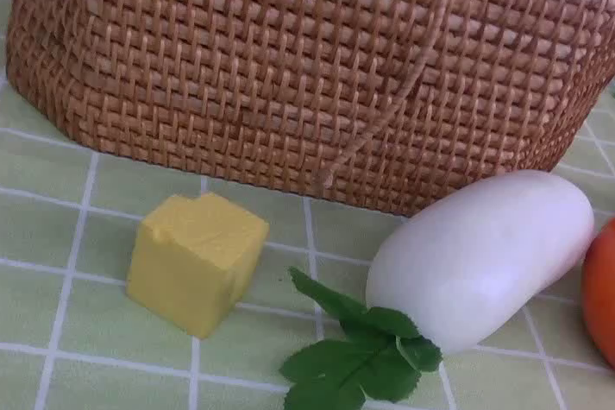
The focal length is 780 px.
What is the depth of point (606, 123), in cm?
49.9
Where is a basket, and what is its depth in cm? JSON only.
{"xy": [360, 98], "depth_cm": 30.7}
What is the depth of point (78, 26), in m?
0.301
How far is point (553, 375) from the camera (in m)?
0.327
